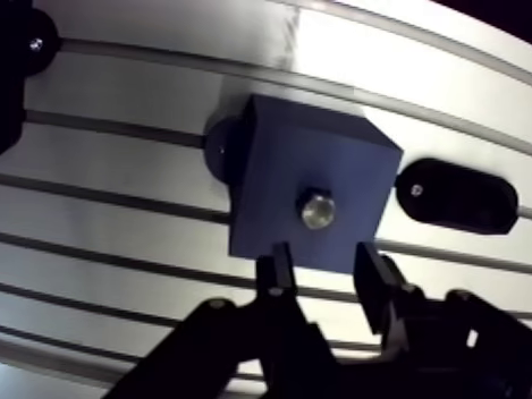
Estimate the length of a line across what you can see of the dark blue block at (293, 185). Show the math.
Real size: about 7.4 cm
Edges: (241, 174), (384, 205)
Apparent size = sqrt((384 - 241)^2 + (205 - 174)^2) = 146 px
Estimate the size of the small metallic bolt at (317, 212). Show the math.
Real size: about 1.8 cm
Edges: (317, 192), (317, 229)
Apparent size = 229 - 192 = 37 px
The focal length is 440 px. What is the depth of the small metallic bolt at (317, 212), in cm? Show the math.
Distance = focal length * real size / apparent size = 440 * 1.8 / 37 = 21.4 cm
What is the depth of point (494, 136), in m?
0.28
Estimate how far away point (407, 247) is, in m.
0.32
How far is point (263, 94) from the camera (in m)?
0.26
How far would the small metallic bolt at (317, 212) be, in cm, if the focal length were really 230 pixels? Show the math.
Distance = focal length * real size / apparent size = 230 * 1.8 / 37 = 11.2 cm
